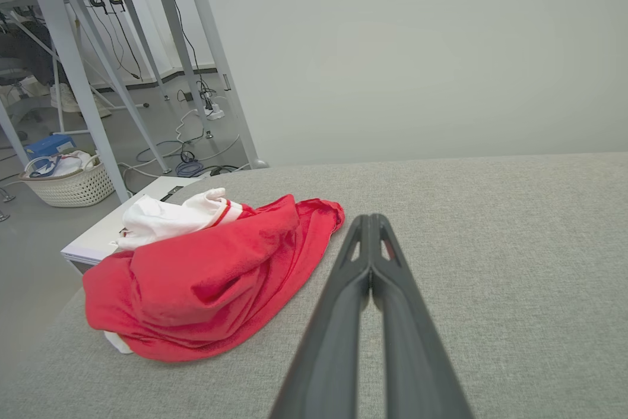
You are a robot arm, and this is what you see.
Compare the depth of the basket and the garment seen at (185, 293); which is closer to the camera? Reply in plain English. That would be the garment.
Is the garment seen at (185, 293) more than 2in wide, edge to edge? Yes
